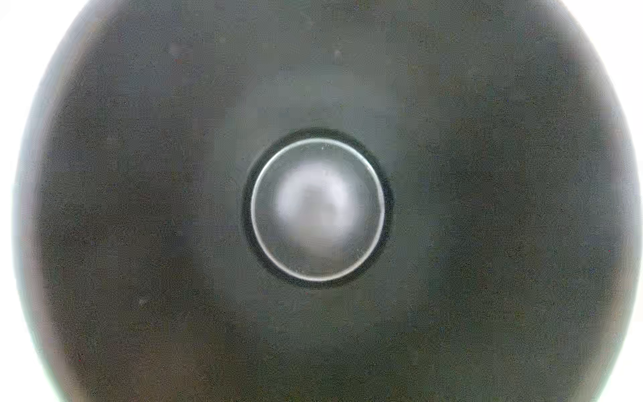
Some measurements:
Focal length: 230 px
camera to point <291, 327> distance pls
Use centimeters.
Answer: 9.2
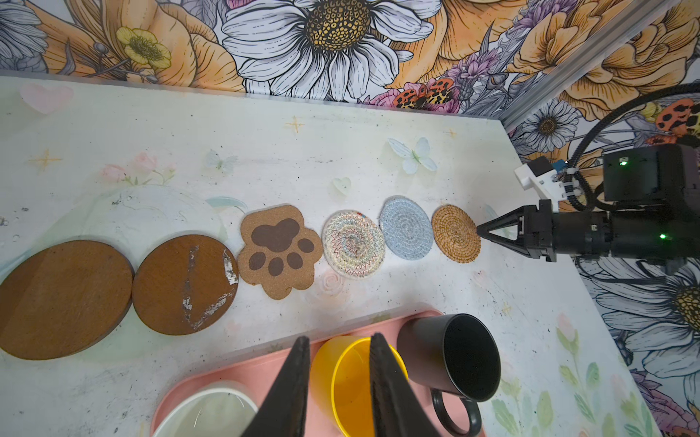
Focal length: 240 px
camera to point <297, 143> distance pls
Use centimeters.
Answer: 43.5
